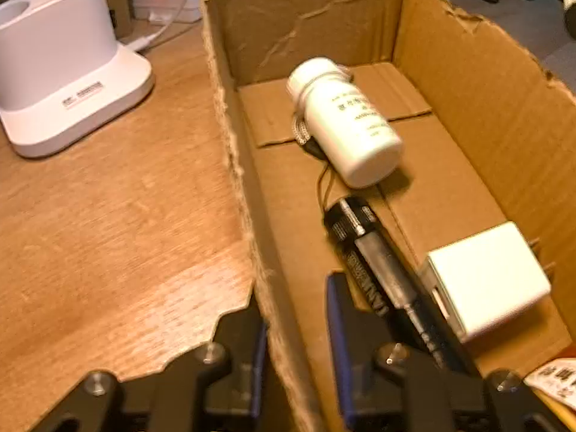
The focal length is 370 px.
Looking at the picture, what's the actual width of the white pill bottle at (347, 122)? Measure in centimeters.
2.9 cm.
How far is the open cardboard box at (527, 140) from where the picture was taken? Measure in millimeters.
136 mm.
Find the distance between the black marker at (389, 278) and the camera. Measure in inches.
4.8 in.
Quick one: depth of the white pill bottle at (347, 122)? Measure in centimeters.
15.3 cm.
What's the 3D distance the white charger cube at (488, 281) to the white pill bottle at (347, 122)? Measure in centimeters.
8.5 cm.
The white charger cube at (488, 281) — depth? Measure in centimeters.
11.3 cm.
